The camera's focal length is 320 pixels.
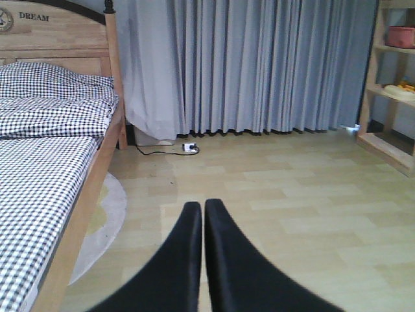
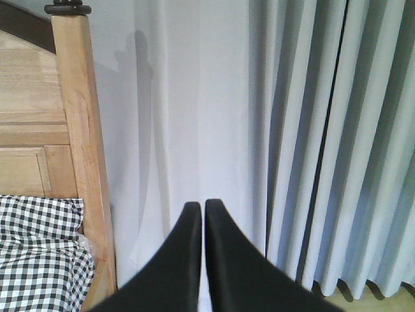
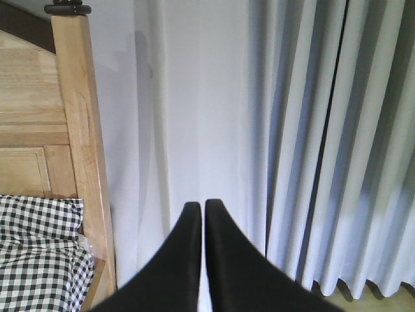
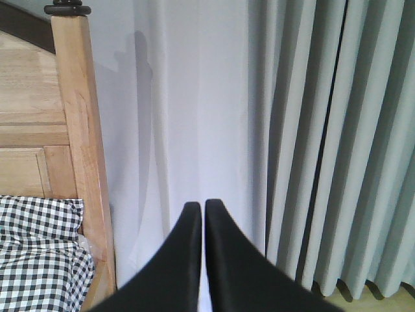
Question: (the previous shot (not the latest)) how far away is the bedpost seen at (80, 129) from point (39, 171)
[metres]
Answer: It's about 0.16 m.

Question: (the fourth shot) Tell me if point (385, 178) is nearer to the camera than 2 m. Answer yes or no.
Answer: Yes

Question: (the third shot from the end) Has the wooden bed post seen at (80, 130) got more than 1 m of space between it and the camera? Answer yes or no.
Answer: No

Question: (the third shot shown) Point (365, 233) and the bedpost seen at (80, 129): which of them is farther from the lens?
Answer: point (365, 233)

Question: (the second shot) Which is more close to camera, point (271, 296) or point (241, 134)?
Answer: That would be point (271, 296).

